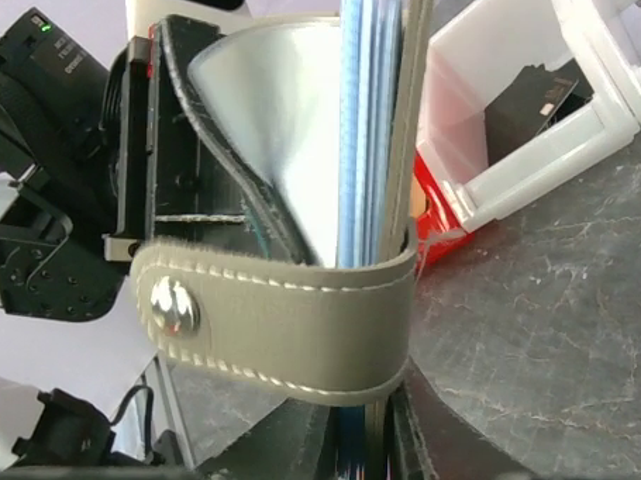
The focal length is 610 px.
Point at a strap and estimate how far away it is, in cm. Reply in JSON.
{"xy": [283, 325], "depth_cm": 9.5}
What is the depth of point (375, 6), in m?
0.092
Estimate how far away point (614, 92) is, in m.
0.331
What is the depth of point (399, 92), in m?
0.094
